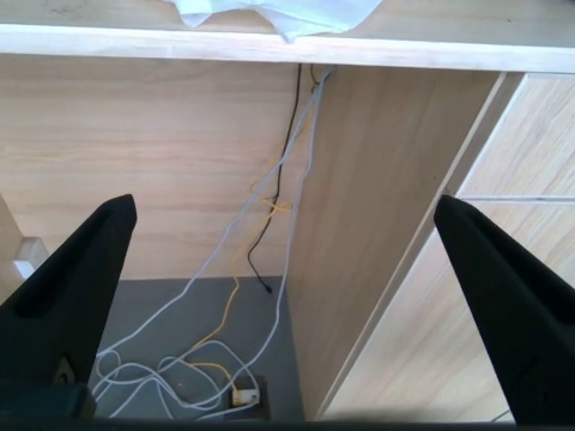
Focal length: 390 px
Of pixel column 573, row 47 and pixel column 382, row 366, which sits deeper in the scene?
pixel column 382, row 366

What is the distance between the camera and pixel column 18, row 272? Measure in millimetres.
943

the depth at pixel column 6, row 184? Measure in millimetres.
857

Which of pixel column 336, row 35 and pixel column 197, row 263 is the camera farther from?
pixel column 197, row 263

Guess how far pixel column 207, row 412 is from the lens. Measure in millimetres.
955

